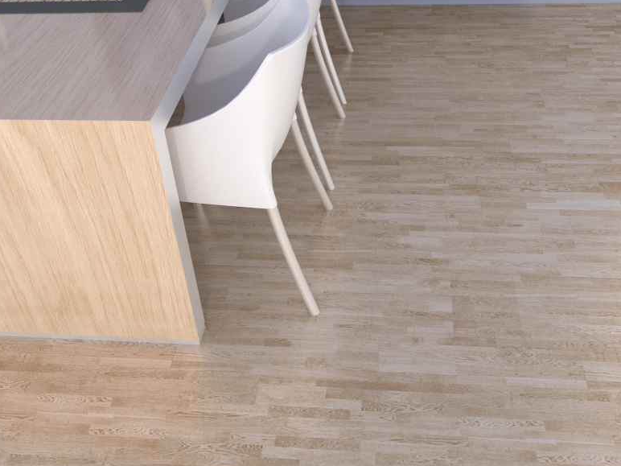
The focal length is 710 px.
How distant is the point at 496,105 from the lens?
9.39 feet

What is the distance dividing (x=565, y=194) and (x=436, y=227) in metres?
0.47

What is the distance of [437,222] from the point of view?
91.4 inches

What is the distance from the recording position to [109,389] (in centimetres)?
188

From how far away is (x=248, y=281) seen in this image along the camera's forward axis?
2.16 m

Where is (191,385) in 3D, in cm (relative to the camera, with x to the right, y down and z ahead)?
(-31, 39, 188)

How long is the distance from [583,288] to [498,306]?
0.26m

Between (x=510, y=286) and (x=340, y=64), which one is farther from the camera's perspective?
(x=340, y=64)

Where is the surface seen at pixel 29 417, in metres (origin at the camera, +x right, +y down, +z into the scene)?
(-0.71, 0.46, 1.83)

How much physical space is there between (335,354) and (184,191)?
588mm

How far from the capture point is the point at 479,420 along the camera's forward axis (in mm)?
1748

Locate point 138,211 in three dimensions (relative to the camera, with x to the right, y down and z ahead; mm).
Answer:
(-405, -52, 1683)

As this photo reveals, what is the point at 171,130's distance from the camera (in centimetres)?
172

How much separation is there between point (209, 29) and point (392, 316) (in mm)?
953

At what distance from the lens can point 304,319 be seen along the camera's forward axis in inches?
79.9

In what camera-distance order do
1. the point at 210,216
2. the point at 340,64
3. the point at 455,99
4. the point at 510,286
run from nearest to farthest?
the point at 510,286 < the point at 210,216 < the point at 455,99 < the point at 340,64

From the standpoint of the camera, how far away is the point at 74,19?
6.42ft

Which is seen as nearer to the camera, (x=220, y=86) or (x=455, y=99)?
(x=220, y=86)

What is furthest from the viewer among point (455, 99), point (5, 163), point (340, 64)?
point (340, 64)

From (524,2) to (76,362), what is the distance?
2.84 meters

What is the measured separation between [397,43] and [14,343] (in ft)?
7.14

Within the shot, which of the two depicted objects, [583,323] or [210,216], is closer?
[583,323]

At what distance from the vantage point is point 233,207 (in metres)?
2.44
